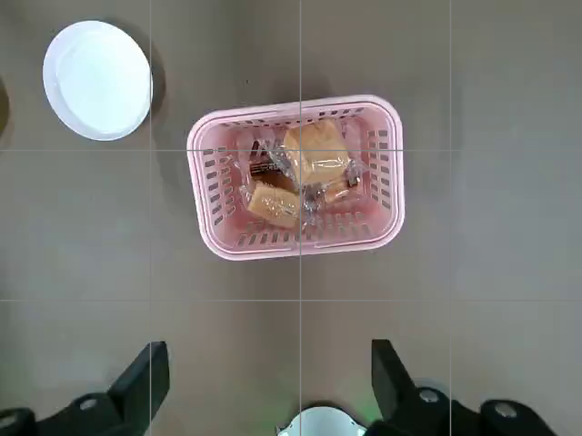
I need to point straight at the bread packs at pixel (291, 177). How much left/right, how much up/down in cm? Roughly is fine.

1 cm right, 7 cm up

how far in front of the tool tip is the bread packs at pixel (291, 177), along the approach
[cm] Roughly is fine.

approximately 37 cm

